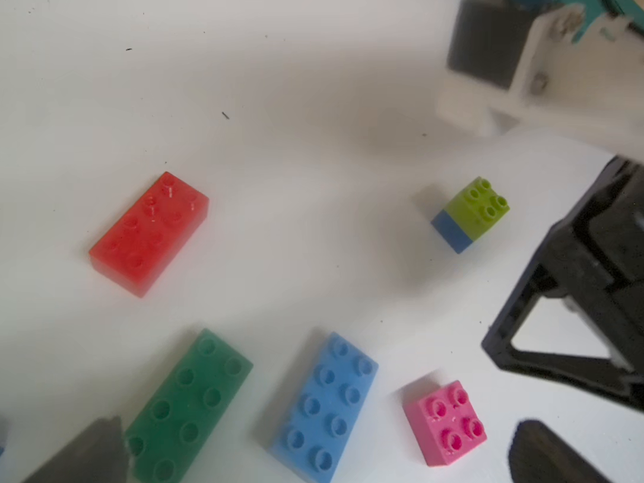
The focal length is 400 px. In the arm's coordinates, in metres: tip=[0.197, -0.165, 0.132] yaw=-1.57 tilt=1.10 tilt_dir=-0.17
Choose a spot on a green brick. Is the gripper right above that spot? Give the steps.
Green brick: pixel (168, 432)
Going straight down, the gripper lands at: (239, 477)
Offset right in the picture ≈ -0.036 m
Offset up in the picture ≈ 0.014 m
Picture right, in the arm's axes = (cos(yaw), sin(yaw)) = (cos(-1.57), sin(-1.57)) = (0.001, -1.000)
Picture up, in the arm's axes = (-sin(yaw), cos(yaw)) = (1.000, 0.001)
Move = offset right · picture right + offset up · picture up = -0.036 · (0.001, -1.000) + 0.014 · (1.000, 0.001) = (0.014, 0.036) m
Target = tip + move = (0.197, -0.165) + (0.014, 0.036) = (0.211, -0.129) m
Length of the move = √(0.014² + 0.036²) = 0.039 m
Lined up (within 0.02 m)? 0.039 ≥ 0.02, so no
